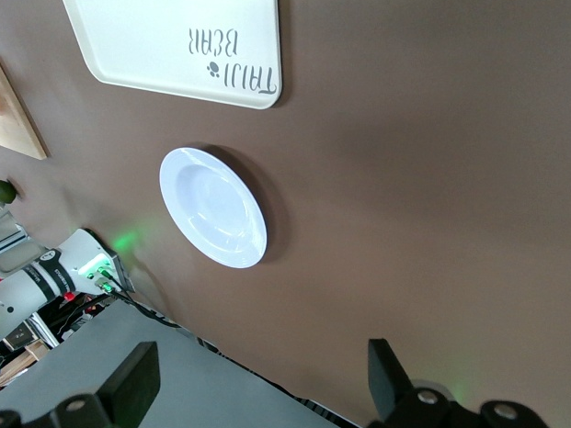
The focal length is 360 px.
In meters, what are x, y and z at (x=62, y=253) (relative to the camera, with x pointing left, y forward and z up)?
(0.596, 0.946, -0.104)

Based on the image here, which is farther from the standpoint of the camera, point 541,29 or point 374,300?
point 374,300

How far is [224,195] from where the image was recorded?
0.563 metres

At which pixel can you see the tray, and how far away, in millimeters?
(176, 39), 460 millimeters

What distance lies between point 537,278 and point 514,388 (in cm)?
18.3

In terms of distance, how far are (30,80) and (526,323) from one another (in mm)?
961

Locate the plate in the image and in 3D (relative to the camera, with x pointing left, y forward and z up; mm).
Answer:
[212,208], at (122, 602, 10)

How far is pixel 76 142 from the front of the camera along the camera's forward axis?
773 mm

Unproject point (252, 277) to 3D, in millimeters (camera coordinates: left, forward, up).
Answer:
(61, 662, -119)

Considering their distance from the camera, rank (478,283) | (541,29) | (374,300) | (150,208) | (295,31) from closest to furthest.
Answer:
(541,29), (295,31), (478,283), (374,300), (150,208)

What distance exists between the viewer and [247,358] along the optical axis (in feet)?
2.839

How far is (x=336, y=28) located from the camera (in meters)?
0.340

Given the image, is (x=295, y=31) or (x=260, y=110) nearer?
(x=295, y=31)

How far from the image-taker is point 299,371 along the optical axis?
2.460ft

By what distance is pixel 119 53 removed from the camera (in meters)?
0.533

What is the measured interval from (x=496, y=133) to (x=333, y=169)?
0.176 metres

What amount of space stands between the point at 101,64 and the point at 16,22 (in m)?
0.241

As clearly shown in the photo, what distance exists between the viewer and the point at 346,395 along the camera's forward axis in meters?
0.692

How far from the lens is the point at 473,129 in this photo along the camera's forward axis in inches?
12.49
